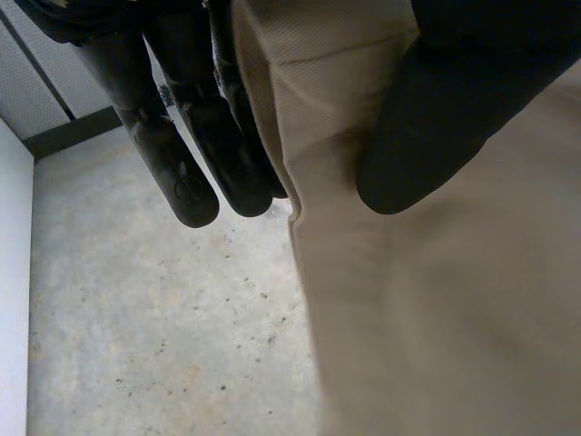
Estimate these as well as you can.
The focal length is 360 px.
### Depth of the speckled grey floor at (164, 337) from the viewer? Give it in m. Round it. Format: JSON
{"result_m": 0.64}

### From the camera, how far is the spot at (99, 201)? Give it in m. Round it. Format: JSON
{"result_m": 0.97}

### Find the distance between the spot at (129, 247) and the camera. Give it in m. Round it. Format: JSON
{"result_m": 0.82}

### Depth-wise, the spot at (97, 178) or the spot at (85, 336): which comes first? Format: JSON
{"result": "spot at (85, 336)"}

